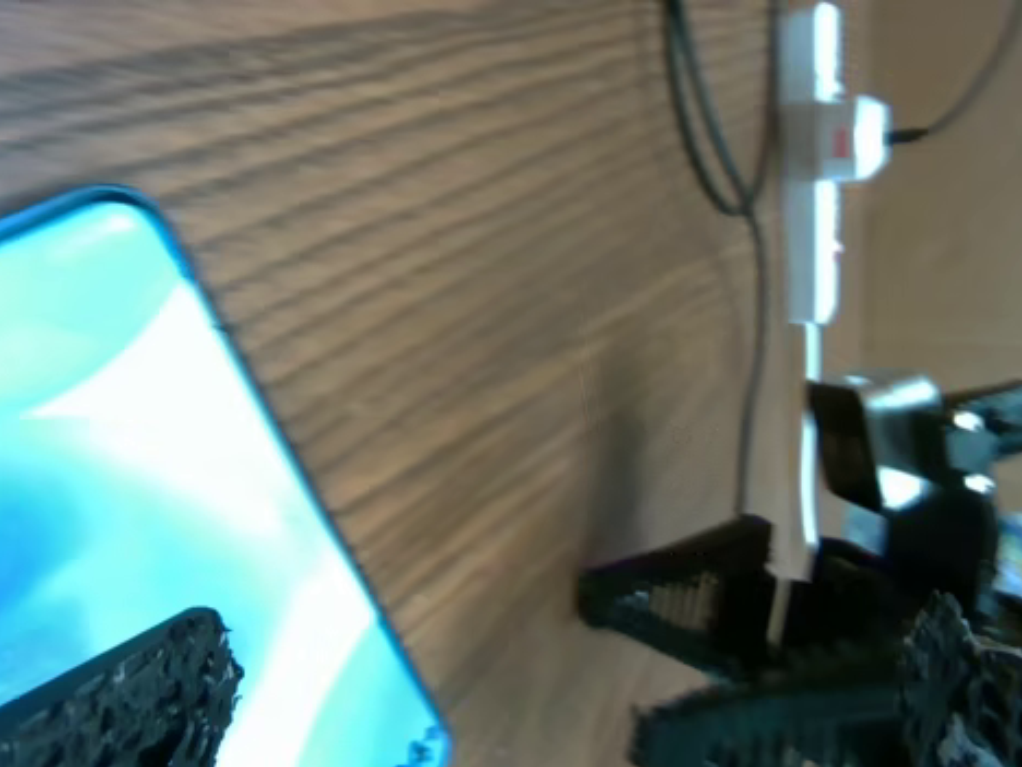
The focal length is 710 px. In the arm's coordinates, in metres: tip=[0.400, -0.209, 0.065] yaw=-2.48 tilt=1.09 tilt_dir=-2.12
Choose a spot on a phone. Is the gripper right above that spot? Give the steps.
Phone: at (101, 503)
Spot straight below the gripper: (249, 554)
Gap right in the image ≈ -0.025 m
Gap up in the image ≈ 0.015 m
Image right, in the arm's axes = (cos(yaw), sin(yaw)) = (cos(-2.48), sin(-2.48)) = (-0.789, -0.614)
Image up, in the arm's axes = (-sin(yaw), cos(yaw)) = (0.614, -0.789)
Move = gap right × image right + gap up × image up = -0.025 × (-0.789, -0.614) + 0.015 × (0.614, -0.789) = (0.029, 0.004) m
New position = tip + move = (0.400, -0.209) + (0.029, 0.004) = (0.429, -0.205) m
Distance to move = √(0.029² + 0.004²) = 0.029 m
Lined up (within 0.02 m)? 0.029 ≥ 0.02, so no
